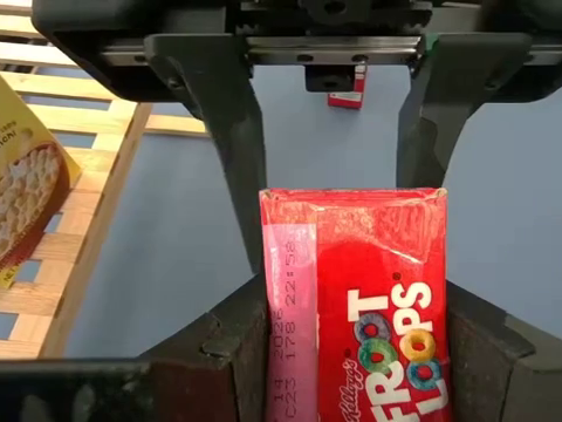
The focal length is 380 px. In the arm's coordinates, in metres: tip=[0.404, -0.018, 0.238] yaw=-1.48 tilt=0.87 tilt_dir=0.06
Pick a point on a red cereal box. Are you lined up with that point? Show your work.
Red cereal box: pixel (356, 240)
Going straight down, the gripper lands at: (346, 280)
Error right in the image: about -0.004 m
Error up in the image: about -0.007 m (measured parallel to the ground, though from here the point appears above the landing spot)
Image right, in the arm's axes = (cos(yaw), sin(yaw)) = (cos(-1.48), sin(-1.48)) = (0.091, -0.996)
Image up, in the arm's axes = (-sin(yaw), cos(yaw)) = (0.996, 0.091)
Move = error right * image right + error up * image up = -0.004 * (0.091, -0.996) + (-0.007) * (0.996, 0.091) = (-0.007, 0.003) m
New position = tip + move = (0.404, -0.018) + (-0.007, 0.003) = (0.397, -0.015) m
Distance to move = sqrt((-0.007)^2 + 0.003^2) = 0.008 m
Lined up (within 0.02 m)? 0.008 < 0.02, so yes
